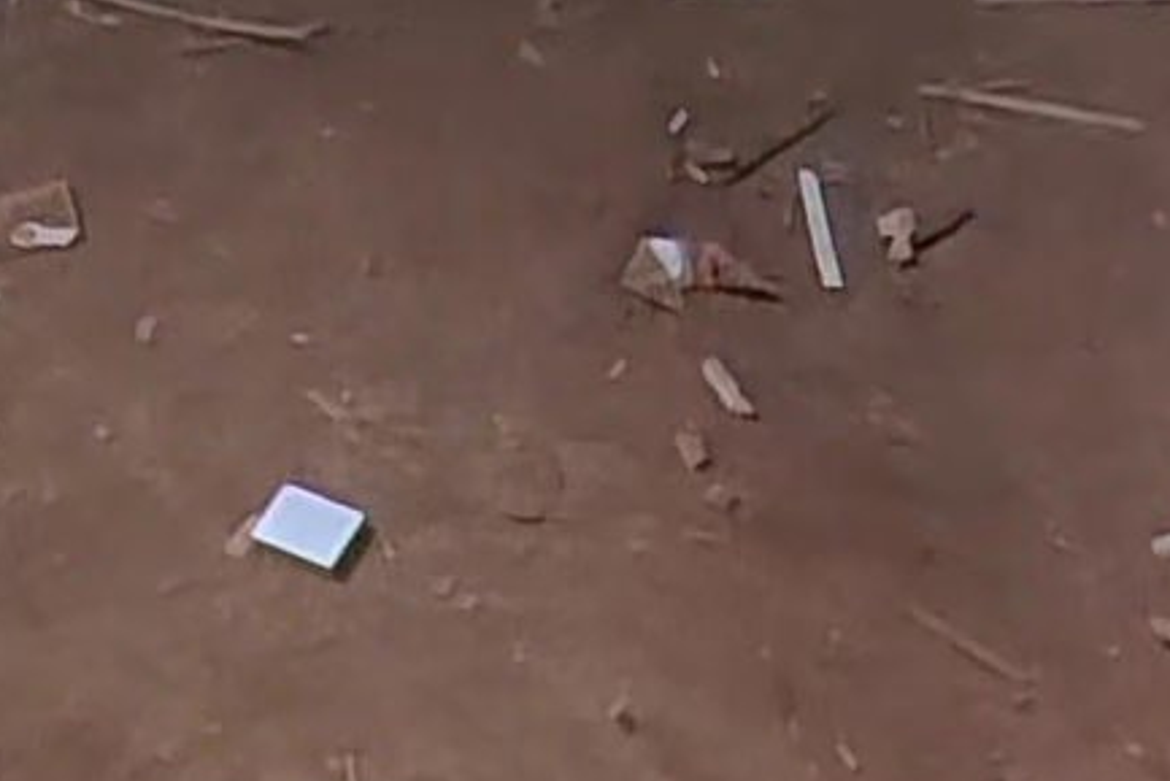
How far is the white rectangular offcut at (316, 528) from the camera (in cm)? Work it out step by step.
Opposite edges: (263, 508), (358, 548)
Actual size ≈ 9.8 cm
Size in pixels = √((358 - 263)² + (548 - 508)²) = 103 px
Focal length ≈ 1740 px
Distance = focal length · actual size / size in pixels = 1740 · 9.8 / 103 = 165.6 cm
